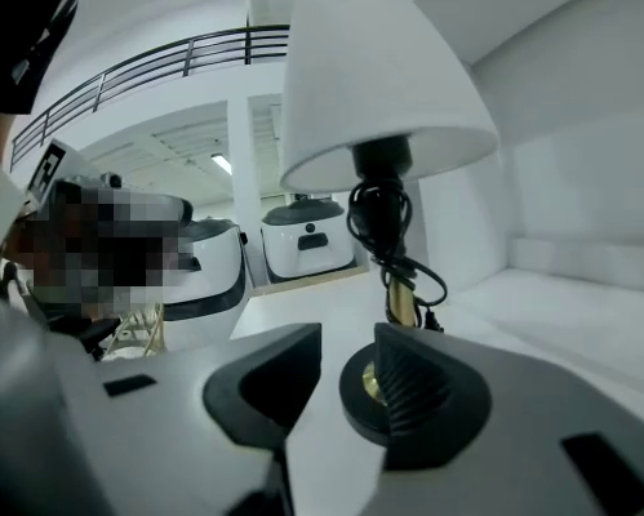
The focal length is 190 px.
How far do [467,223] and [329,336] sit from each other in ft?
0.991

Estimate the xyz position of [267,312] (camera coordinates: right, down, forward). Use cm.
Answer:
(-12.0, 12.3, 42.9)

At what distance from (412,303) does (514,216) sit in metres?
0.391

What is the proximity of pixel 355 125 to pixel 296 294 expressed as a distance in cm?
47.7

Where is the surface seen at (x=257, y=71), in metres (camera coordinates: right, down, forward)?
(-0.762, -1.984, 1.506)

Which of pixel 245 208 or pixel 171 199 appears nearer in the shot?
pixel 171 199

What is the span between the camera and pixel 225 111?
5.741 feet

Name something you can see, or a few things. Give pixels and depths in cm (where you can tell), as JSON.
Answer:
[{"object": "slim brass stem", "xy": [399, 302], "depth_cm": 14.5}, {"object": "black cord", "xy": [378, 216]}, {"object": "smooth white shade", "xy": [376, 80], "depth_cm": 6.0}]

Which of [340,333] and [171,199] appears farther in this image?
[340,333]

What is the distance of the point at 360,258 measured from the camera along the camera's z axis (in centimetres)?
120.7

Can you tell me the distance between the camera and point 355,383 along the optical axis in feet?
0.571

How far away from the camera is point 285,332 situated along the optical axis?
0.098 meters

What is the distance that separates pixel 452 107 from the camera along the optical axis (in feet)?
0.187

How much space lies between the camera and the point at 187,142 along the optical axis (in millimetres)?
2441

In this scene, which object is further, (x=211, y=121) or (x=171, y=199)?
(x=211, y=121)

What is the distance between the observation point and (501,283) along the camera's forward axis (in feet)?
0.930

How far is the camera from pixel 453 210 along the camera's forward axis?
0.907 feet

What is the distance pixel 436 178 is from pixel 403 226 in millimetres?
205
